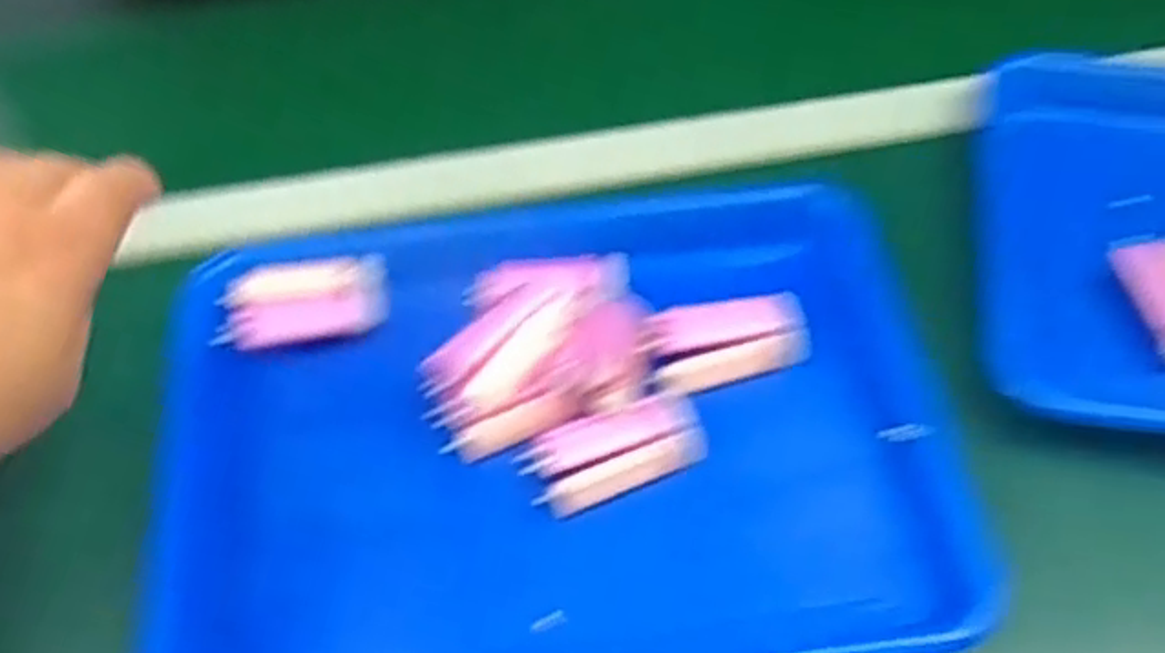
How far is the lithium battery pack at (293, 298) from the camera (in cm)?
49.5
